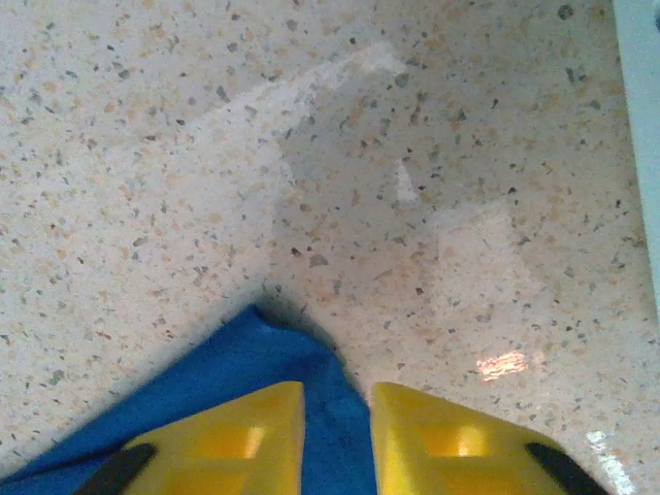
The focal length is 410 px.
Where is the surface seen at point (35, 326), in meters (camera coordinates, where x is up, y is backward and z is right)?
(-0.025, -0.133, -0.098)

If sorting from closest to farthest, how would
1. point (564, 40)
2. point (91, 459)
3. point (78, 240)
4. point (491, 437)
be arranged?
point (491, 437), point (564, 40), point (78, 240), point (91, 459)

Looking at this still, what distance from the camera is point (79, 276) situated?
126 mm

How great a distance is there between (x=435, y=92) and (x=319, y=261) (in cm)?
5.6

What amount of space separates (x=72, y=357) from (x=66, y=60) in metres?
0.093

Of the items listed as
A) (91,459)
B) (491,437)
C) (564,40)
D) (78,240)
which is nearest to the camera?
(491,437)

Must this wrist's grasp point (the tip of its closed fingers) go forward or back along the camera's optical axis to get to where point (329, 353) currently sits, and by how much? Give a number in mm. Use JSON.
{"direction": "forward", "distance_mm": 36}

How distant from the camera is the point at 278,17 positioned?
0.102 meters

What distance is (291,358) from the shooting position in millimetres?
130

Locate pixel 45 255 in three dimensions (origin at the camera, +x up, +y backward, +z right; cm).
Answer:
(-0.1, -12.5, -8.9)

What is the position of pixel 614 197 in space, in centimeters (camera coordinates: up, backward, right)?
(1.5, -11.1, 7.8)

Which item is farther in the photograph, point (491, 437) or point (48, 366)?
point (48, 366)

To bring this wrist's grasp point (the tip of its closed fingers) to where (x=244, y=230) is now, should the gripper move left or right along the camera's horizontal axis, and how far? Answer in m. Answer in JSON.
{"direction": "left", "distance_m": 0.027}

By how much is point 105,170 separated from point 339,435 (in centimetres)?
11.2

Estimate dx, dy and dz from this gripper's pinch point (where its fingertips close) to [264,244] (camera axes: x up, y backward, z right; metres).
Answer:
(0.037, -0.027, -0.021)

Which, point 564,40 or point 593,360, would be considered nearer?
point 564,40

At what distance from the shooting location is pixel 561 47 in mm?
100

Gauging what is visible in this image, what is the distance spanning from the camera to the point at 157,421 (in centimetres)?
14.0

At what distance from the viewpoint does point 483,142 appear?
10.8cm

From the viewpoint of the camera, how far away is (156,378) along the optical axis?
136mm

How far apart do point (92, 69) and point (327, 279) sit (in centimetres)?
8.7

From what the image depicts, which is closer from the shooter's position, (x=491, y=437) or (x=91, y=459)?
(x=491, y=437)

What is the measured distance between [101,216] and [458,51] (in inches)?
4.34

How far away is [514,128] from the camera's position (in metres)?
0.107

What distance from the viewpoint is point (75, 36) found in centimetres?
10.5

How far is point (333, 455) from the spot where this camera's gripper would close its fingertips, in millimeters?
60
